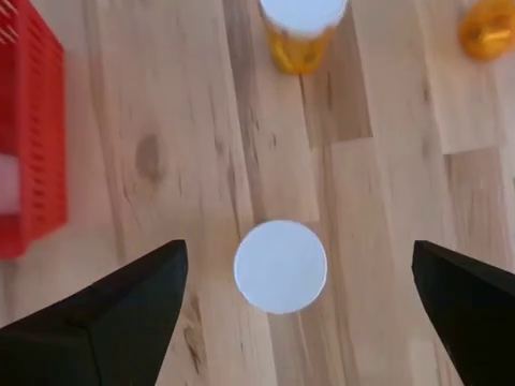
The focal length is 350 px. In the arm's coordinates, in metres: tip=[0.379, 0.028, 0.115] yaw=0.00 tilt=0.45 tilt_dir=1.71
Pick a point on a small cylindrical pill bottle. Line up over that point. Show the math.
Small cylindrical pill bottle: pixel (503, 21)
Going straight down, the gripper lands at: (302, 243)
Offset right in the image ≈ 0.117 m
Offset up in the image ≈ 0.125 m
Image right, in the arm's axes = (cos(yaw), sin(yaw)) = (cos(0.00), sin(0.00)) = (1.000, 0.000)
Image up, in the arm's axes = (-sin(yaw), cos(yaw)) = (0.000, 1.000)
Move = offset right × image right + offset up × image up = 0.117 × (1.000, 0.000) + 0.125 × (0.000, 1.000) = (0.117, 0.125) m
New position = tip + move = (0.379, 0.028) + (0.117, 0.125) = (0.496, 0.153) m
Length of the move = √(0.117² + 0.125²) = 0.171 m
Lined up before moving (within 0.02 m)? 0.171 ≥ 0.02, so no
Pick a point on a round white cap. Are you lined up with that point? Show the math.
Round white cap: pixel (281, 264)
Going straight down, the gripper lands at: (302, 243)
Offset right in the image ≈ -0.009 m
Offset up in the image ≈ -0.010 m
Image right, in the arm's axes = (cos(yaw), sin(yaw)) = (cos(0.00), sin(0.00)) = (1.000, 0.000)
Image up, in the arm's axes = (-sin(yaw), cos(yaw)) = (0.000, 1.000)
Move = offset right × image right + offset up × image up = -0.009 × (1.000, 0.000) + (-0.010) × (0.000, 1.000) = (-0.009, -0.010) m
New position = tip + move = (0.379, 0.028) + (-0.009, -0.010) = (0.370, 0.018) m
Length of the move = √((-0.009)² + (-0.010)²) = 0.013 m
Lined up (within 0.02 m)? 0.013 < 0.02, so yes
